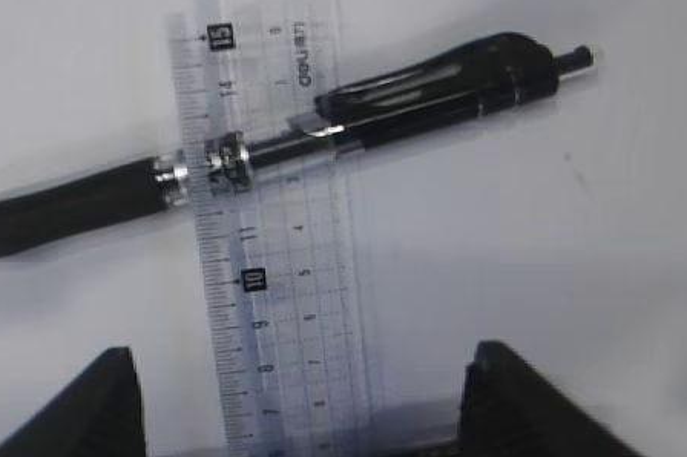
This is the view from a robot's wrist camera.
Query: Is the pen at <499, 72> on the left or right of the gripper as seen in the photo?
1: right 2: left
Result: 1: right
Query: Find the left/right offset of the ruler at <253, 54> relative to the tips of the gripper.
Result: left: 0.008 meters
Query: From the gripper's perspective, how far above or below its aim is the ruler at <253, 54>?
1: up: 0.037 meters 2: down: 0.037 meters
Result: 1: up: 0.037 meters
